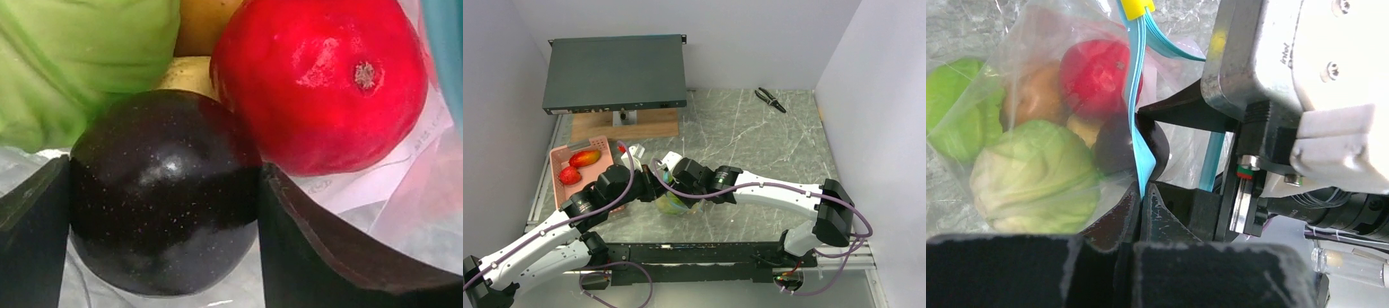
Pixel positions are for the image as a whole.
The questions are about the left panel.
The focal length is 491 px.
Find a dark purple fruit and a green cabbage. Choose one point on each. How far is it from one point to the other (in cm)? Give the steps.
Dark purple fruit: at (164, 181), depth ≈ 12.9 cm
Green cabbage: at (48, 33), depth ≈ 14.5 cm
Difference across the image ≈ 5.4 cm
Depth difference = 14.5 - 12.9 = 1.6 cm
Straight-line distance = √(difference across the image² + depth difference²) = √(5.4² + 1.6²) = 5.6 cm
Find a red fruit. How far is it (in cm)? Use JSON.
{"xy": [320, 67], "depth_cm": 14.1}
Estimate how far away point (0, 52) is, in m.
0.147
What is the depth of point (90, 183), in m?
0.133
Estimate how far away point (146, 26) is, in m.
0.159
